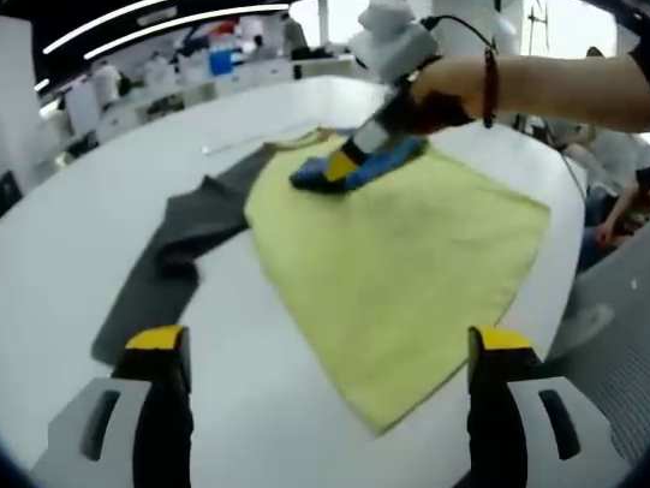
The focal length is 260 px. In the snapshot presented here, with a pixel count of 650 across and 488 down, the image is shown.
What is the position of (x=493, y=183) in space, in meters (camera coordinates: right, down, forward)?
(0.258, -0.088, 0.322)

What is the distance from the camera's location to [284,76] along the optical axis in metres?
2.093

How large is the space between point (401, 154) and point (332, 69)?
2938 millimetres

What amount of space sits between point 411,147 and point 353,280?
0.273m

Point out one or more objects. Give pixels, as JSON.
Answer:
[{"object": "white table", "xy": [42, 265]}]

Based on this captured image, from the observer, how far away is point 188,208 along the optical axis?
292 millimetres

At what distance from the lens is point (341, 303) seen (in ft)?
0.662

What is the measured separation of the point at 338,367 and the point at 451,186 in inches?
10.91

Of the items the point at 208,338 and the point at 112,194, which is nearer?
the point at 208,338

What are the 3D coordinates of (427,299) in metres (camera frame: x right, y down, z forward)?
(0.084, 0.048, 0.198)

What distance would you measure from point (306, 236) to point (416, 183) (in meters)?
0.173

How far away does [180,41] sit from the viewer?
136.08 inches

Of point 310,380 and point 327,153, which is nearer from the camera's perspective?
point 310,380

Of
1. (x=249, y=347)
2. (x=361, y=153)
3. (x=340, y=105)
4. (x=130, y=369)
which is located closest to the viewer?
(x=130, y=369)

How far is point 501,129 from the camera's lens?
0.525m

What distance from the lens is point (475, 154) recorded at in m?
0.396

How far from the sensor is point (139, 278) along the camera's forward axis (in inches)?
8.75

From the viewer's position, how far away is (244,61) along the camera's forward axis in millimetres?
3993
